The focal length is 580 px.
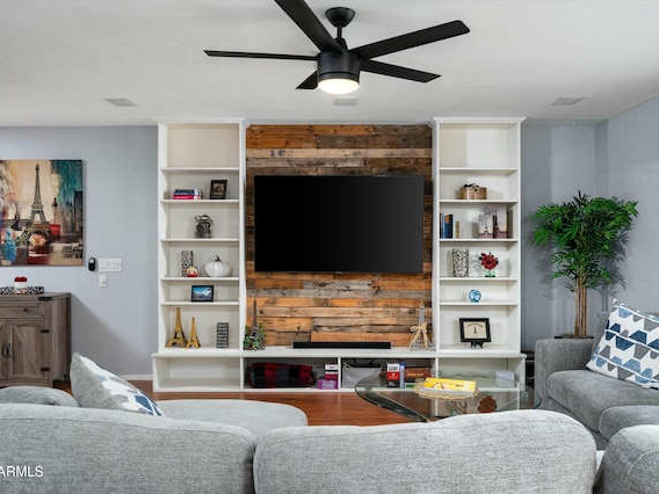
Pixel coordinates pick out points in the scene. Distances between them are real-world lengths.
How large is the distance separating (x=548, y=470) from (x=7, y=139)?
5.85 m

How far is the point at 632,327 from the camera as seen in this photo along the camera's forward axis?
3.39 m

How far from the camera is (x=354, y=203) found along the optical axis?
17.3 feet

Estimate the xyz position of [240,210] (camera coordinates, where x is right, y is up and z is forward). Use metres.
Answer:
(-0.81, 0.33, 5.26)

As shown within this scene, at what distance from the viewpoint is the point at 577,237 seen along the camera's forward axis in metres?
4.96

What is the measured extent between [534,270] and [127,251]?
3.92m

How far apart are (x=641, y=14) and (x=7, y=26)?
3.25m

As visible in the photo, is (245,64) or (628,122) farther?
(628,122)

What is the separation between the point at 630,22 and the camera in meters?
2.96

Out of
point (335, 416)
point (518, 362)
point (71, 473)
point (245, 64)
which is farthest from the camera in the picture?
point (518, 362)

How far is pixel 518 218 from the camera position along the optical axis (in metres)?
5.17

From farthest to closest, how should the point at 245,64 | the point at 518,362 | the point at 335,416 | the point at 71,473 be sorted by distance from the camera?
the point at 518,362
the point at 335,416
the point at 245,64
the point at 71,473

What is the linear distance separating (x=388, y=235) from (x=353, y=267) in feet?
1.41

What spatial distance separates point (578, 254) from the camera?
4.95 metres

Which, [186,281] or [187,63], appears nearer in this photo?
[187,63]

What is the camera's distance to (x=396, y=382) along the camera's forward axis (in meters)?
3.40

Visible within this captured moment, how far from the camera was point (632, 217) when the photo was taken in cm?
475

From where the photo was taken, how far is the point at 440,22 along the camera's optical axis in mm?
2998

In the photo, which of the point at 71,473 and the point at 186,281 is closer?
the point at 71,473

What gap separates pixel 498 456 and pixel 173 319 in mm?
4767

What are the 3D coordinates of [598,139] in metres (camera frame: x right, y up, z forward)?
(2.53, 1.01, 5.42)

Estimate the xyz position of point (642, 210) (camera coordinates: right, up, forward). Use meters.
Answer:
(2.51, 0.29, 4.60)

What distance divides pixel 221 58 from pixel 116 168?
8.16 feet
